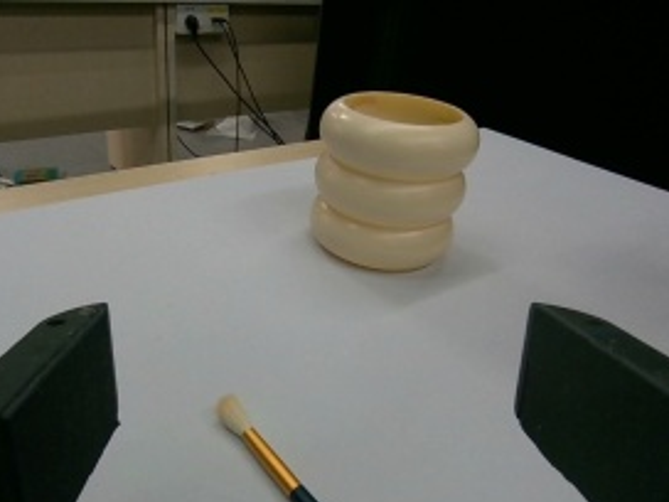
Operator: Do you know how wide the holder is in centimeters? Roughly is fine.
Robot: 10
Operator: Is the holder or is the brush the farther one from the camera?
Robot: holder
